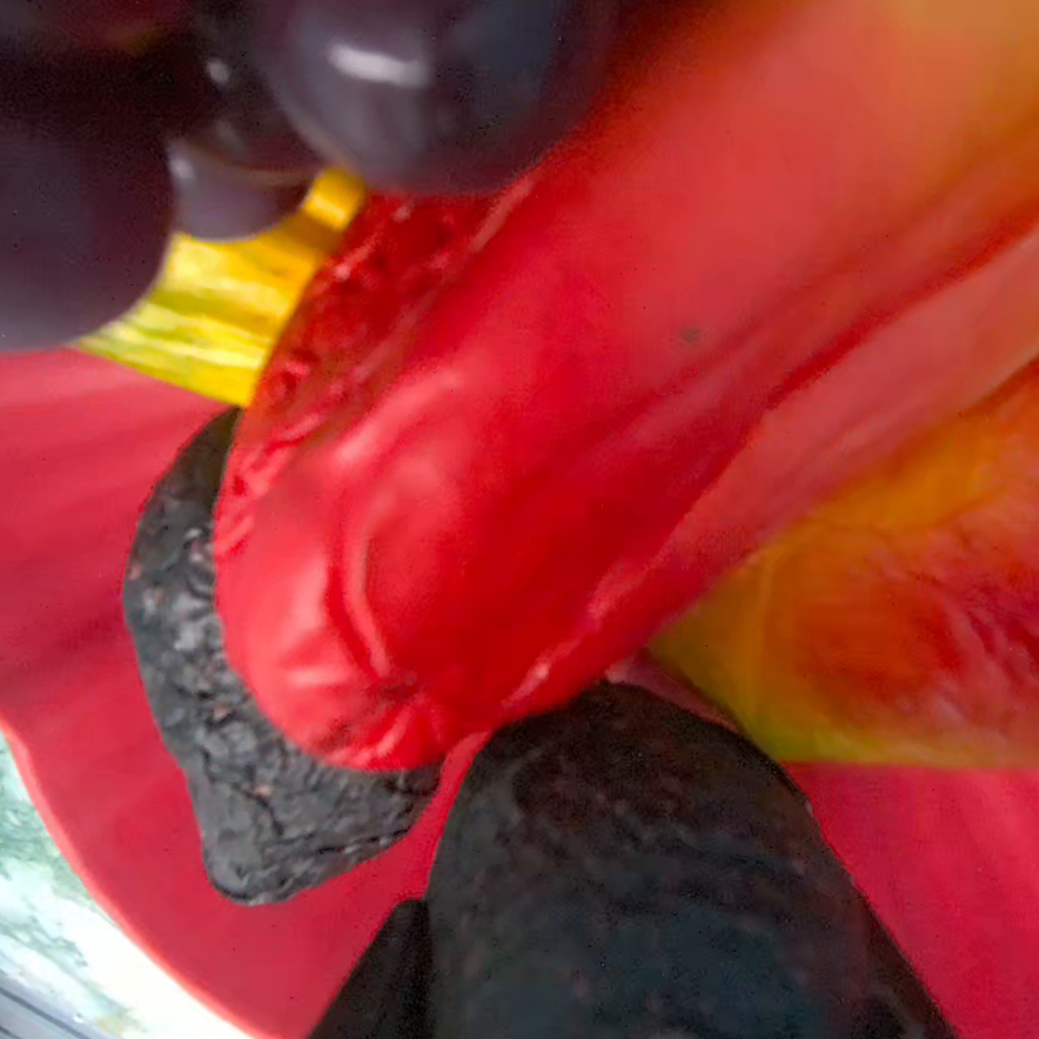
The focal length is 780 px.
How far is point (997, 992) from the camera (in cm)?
10.8
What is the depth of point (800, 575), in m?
0.08
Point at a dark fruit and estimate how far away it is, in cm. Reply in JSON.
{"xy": [647, 910], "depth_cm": 6.7}
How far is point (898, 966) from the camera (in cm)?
7.5
